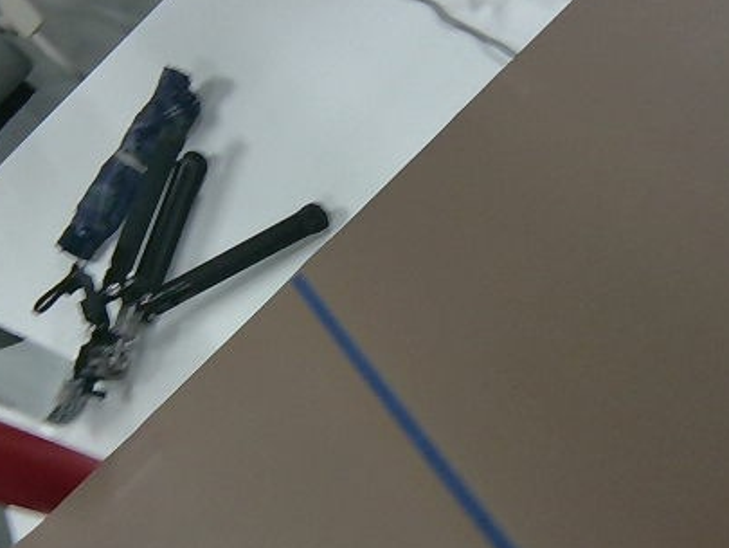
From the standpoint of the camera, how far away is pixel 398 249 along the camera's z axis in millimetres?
570

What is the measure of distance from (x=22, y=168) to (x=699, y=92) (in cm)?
93.0

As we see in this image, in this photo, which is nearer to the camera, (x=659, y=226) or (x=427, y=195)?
(x=659, y=226)

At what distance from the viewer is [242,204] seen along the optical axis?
2.817 ft

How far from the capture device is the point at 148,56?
3.648 feet

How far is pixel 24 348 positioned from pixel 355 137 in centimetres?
36.1

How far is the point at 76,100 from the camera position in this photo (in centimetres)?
116.4

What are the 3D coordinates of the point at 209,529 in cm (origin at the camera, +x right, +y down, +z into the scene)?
(-10.0, 16.5, 54.2)

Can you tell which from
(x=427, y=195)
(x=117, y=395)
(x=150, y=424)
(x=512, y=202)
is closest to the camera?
(x=512, y=202)

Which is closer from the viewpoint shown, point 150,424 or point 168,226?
point 150,424

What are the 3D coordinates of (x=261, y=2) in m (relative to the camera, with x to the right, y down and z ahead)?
(-0.122, -0.325, 1.024)

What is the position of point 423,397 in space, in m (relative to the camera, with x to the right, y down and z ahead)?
(0.036, 0.074, 0.502)

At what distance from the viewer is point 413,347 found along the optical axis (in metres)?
0.524

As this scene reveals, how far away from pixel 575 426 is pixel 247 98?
62.1 centimetres

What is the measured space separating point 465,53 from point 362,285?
0.317m

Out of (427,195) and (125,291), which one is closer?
(427,195)

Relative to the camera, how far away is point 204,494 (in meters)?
0.558

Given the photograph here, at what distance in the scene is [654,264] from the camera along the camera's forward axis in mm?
461

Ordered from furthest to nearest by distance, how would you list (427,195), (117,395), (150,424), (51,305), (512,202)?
1. (51,305)
2. (117,395)
3. (150,424)
4. (427,195)
5. (512,202)

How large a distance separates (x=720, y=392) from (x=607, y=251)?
10.9cm

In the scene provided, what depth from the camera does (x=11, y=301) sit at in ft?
3.321

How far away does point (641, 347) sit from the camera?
1.447ft

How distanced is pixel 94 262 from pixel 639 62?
0.621 metres
